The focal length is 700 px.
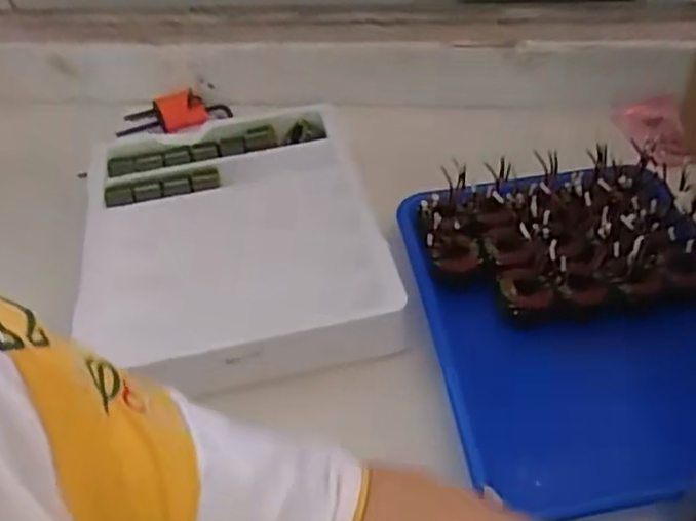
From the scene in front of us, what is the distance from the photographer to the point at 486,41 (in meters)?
0.807

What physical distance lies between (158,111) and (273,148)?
0.202 metres

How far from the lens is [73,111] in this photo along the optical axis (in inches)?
35.18

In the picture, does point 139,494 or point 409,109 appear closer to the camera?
point 139,494

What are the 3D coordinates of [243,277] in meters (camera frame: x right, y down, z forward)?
(-0.093, 0.015, 0.622)

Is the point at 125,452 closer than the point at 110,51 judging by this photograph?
Yes

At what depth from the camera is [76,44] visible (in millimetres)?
857

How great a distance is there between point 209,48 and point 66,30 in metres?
0.187

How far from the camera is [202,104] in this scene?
847 mm

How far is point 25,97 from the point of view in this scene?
0.882 m

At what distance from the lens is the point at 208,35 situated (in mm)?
834

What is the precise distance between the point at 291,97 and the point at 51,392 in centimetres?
67.6

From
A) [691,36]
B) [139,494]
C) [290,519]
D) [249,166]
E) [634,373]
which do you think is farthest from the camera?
[691,36]

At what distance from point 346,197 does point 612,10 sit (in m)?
0.412

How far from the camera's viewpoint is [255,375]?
0.550 meters

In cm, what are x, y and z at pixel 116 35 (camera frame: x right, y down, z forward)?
(-27.7, -27.0, 83.8)

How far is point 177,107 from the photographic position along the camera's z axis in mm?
836

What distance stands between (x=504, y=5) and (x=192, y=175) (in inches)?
17.18

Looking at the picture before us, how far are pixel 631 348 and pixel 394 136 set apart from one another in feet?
1.334

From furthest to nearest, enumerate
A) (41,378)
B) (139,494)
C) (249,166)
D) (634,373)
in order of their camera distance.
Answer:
1. (249,166)
2. (634,373)
3. (139,494)
4. (41,378)

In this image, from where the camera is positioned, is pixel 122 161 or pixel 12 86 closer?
pixel 122 161

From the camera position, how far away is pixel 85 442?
0.248 m

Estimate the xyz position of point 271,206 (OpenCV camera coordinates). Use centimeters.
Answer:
(-7.5, -5.3, 68.5)
